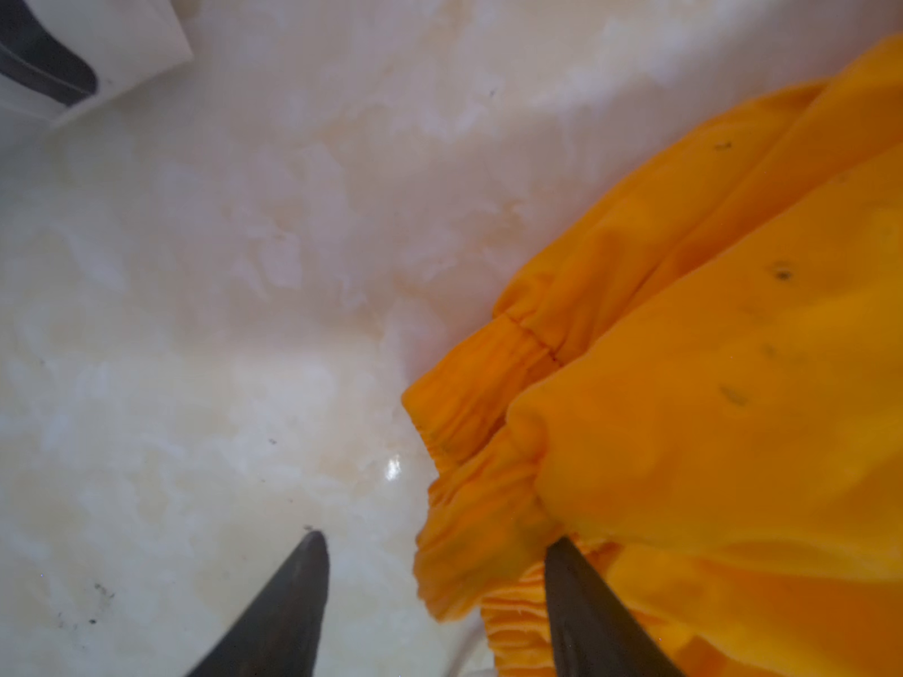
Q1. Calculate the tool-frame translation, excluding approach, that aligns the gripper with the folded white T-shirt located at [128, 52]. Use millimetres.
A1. 83 mm to the left / 107 mm up.

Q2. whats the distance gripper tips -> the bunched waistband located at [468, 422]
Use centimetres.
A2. 3.5 cm.

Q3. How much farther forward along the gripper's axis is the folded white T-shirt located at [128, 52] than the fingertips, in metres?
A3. 0.067 m.

